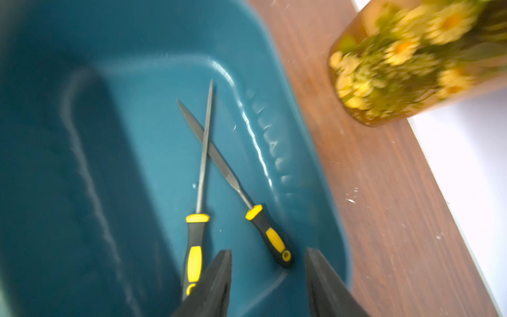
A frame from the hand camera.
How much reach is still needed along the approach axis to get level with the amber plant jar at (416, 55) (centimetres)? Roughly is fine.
approx. 14 centimetres

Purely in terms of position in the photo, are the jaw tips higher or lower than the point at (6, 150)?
lower

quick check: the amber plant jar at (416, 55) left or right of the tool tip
right

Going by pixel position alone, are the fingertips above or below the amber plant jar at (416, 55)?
below

